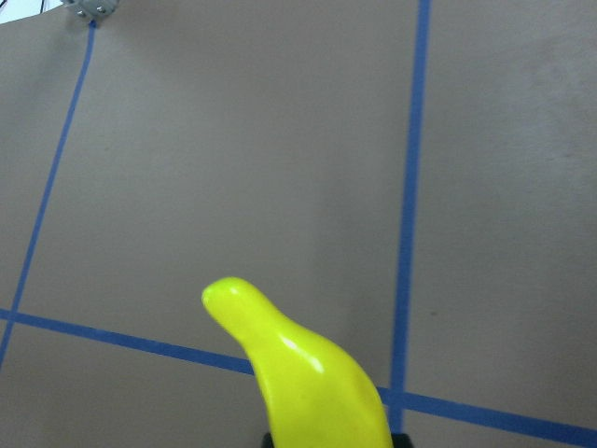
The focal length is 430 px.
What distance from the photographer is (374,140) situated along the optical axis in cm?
33.7

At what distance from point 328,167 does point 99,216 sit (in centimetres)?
24.5

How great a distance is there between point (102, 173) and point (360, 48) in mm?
289

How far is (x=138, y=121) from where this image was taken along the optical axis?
451 millimetres

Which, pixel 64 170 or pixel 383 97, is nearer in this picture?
pixel 383 97

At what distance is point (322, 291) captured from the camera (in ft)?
1.04

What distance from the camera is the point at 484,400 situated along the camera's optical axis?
25.8cm

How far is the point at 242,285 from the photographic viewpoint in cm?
16.0

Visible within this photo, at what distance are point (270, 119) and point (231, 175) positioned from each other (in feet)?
0.20

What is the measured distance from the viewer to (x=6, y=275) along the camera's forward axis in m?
0.46

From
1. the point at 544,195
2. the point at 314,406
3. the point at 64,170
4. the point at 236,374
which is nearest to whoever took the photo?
the point at 314,406

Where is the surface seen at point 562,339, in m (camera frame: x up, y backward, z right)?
(-0.068, -0.252, 0.155)

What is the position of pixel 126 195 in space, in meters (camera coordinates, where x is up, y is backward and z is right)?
(0.027, -0.427, -0.171)

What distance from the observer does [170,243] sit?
388mm

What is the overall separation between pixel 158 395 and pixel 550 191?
32.7 cm

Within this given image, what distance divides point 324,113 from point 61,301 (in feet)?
1.02

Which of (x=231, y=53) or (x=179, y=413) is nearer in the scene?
(x=179, y=413)

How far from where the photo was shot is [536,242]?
272 mm

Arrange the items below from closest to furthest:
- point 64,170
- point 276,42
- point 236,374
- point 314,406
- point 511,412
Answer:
point 314,406
point 511,412
point 236,374
point 276,42
point 64,170

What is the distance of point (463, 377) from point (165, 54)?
42.0 cm

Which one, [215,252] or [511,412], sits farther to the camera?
[215,252]

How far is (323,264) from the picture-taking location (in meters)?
0.32

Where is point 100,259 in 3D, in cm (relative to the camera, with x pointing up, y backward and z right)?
(-3.5, -41.6, -19.2)
